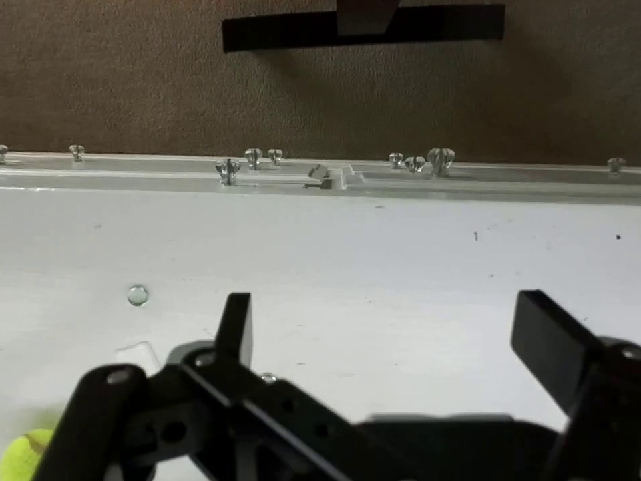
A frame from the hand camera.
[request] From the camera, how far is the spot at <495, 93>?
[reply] 1115 mm
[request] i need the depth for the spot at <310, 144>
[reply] 1166 mm
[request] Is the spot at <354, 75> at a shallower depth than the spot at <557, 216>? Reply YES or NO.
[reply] NO
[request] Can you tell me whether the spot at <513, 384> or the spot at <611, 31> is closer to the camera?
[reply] The spot at <513, 384>
